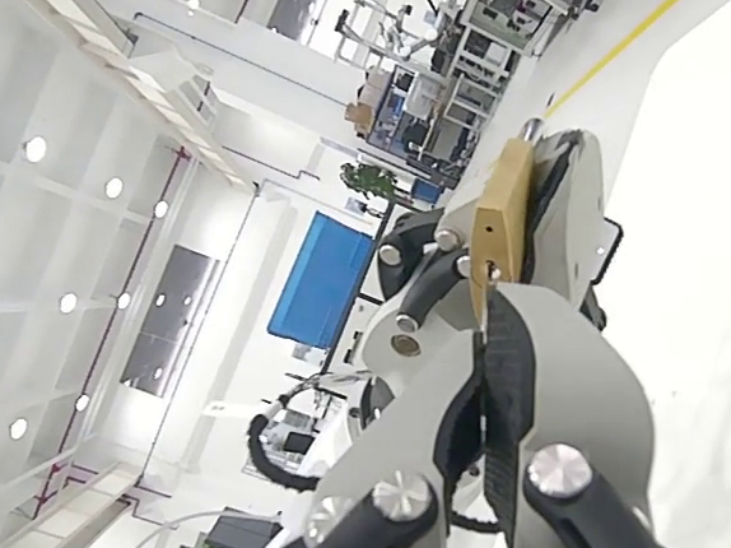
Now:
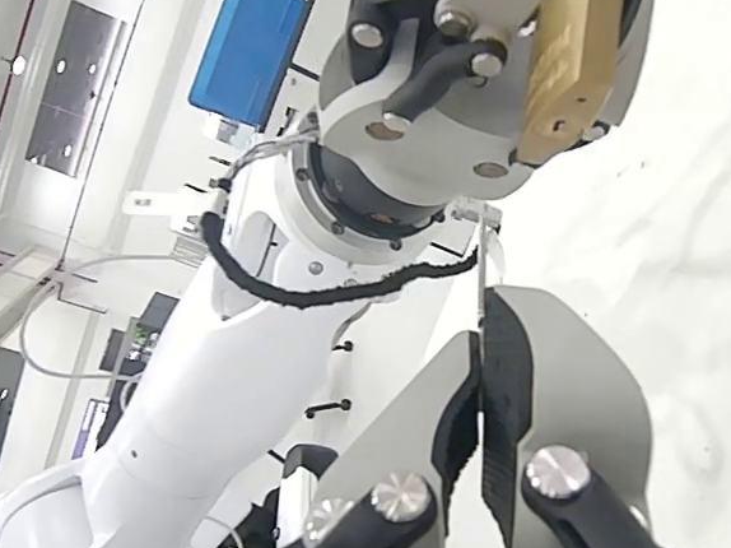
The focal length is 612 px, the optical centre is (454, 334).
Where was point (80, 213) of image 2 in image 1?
[163, 430]
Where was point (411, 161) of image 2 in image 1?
hidden
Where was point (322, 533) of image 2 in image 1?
on the gripper
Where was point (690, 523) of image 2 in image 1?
out of view
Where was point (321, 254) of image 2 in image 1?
hidden
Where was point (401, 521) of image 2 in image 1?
on the gripper
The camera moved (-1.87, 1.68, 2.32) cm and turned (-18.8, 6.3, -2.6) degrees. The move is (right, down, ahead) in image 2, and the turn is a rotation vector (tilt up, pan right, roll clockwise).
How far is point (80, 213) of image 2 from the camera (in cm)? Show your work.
In image 1: (163, 430)
Lens distortion: too large to triangulate
Estimated depth ≈ 552.7 cm
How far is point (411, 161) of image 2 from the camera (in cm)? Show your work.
In image 1: hidden, so can't triangulate
Estimated depth ≈ 20.6 cm
